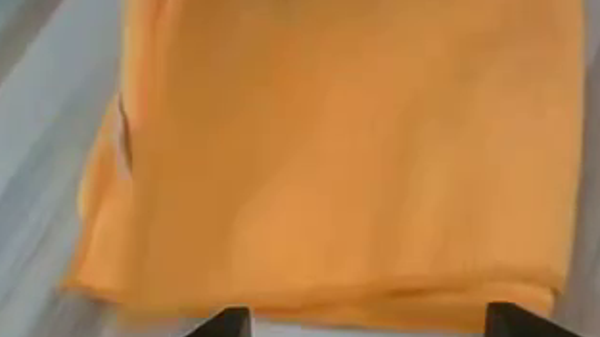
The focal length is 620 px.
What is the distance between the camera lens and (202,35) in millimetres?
270

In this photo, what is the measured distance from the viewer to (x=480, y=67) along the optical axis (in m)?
0.240

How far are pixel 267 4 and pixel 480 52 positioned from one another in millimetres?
93

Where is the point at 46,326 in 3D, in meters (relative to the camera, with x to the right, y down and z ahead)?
(-0.103, 0.065, 0.249)

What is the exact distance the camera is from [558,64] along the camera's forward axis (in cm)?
23.3

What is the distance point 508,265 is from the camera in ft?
0.656

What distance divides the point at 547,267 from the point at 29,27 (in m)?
0.285

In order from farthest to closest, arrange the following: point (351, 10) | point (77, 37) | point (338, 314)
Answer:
point (77, 37) → point (351, 10) → point (338, 314)

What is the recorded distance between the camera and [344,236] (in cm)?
22.2

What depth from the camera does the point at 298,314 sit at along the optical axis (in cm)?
22.2

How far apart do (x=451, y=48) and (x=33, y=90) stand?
205 mm

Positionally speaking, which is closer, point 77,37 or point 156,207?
point 156,207

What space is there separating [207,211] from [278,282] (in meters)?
0.041

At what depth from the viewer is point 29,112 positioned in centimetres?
30.9

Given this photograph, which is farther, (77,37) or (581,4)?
(77,37)

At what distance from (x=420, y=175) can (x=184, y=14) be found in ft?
0.406

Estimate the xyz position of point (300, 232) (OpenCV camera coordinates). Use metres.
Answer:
(0.000, 0.024, 0.226)

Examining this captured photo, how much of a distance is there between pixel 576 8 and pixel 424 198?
98 mm

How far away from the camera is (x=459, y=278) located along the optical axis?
203 mm

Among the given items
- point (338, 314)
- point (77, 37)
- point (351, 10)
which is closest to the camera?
point (338, 314)

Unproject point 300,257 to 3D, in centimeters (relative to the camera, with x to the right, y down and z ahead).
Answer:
(0.0, 3.2, 22.2)

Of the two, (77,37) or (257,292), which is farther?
(77,37)

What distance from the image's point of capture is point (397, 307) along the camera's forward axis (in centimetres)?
21.0
